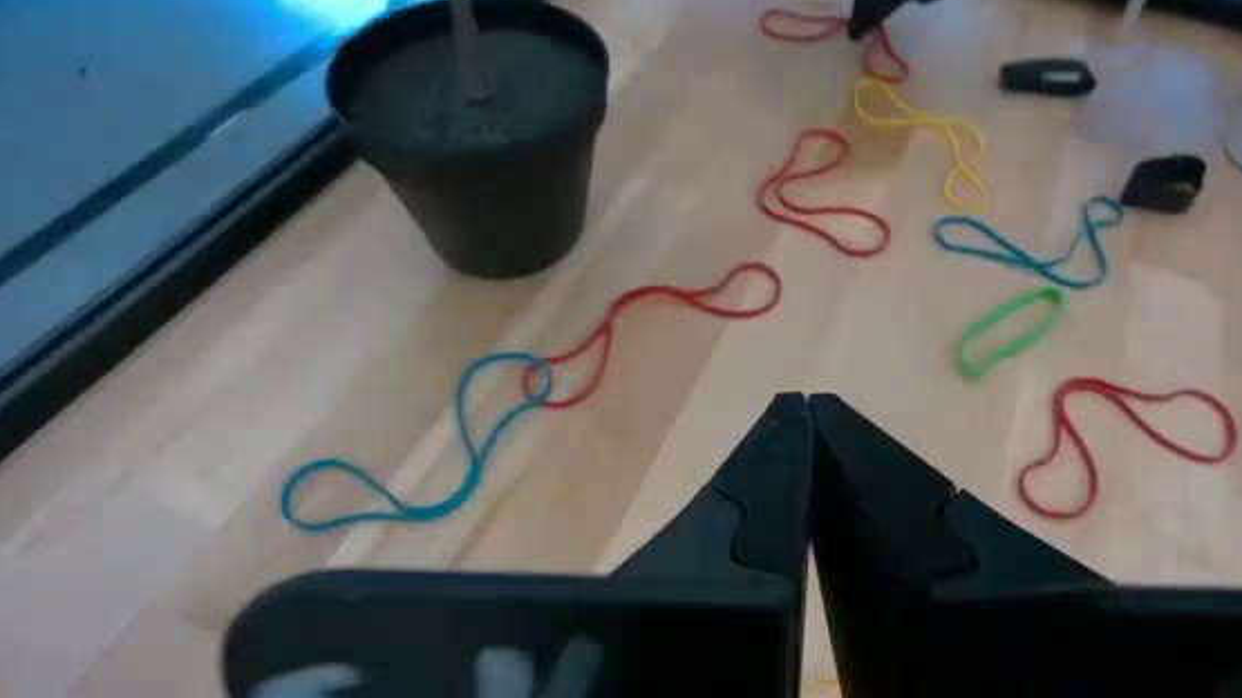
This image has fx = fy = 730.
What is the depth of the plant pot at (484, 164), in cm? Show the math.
Physical size: about 9.7 cm
Opposite edges: (352, 137), (594, 137)
Size in pixels = 594 - 352 = 242 px
Depth = focal length * physical size / size in pixels = 730 * 9.7 / 242 = 29.3 cm
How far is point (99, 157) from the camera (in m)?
1.64
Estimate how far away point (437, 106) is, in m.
0.32
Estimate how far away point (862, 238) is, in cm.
40.2
